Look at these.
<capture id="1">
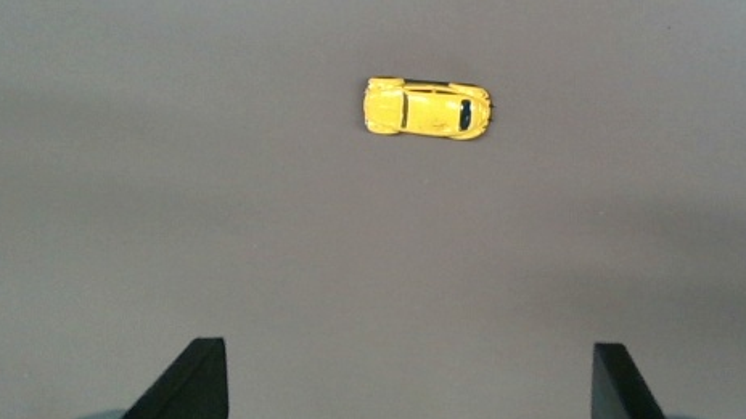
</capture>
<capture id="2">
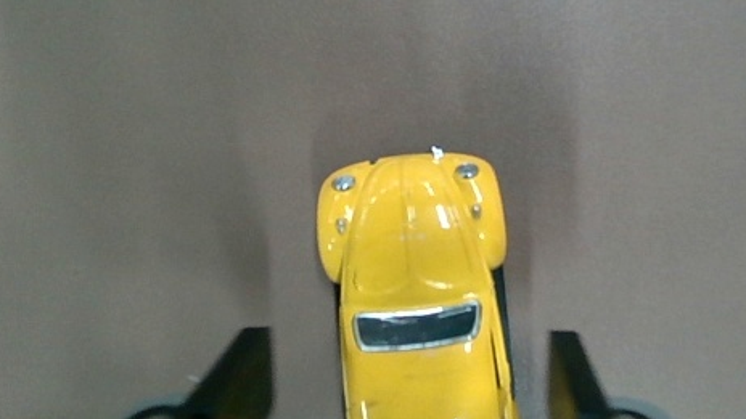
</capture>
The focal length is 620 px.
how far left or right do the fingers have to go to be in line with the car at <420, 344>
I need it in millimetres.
Right: 3 millimeters

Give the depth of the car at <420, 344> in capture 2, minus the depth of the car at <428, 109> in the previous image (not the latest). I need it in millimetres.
-366 millimeters

